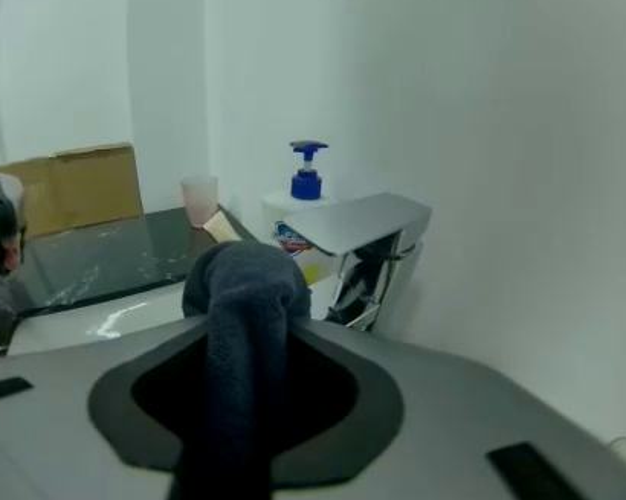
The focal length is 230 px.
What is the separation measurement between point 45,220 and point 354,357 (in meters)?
1.07

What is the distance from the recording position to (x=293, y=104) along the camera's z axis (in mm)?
276

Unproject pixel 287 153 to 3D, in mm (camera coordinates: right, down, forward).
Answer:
(-33, -141, 319)

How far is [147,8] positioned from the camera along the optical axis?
10.01 inches

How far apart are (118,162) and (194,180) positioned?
19.92 inches

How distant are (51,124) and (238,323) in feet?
3.25

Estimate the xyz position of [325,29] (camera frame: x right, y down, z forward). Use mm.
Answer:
(32, -245, 196)

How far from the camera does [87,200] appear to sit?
57.2 centimetres

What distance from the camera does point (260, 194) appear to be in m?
0.41

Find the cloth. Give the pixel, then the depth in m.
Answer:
(249, 314), 0.084 m

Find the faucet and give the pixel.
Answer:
(370,233)

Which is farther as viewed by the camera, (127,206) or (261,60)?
(127,206)

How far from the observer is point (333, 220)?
0.411 feet

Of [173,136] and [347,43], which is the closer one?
[347,43]

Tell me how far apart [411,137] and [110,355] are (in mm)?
246

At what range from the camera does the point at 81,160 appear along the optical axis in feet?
1.62

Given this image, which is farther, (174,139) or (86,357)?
(174,139)

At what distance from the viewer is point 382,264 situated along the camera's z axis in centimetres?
15.0

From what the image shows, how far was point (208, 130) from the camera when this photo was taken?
0.51 meters
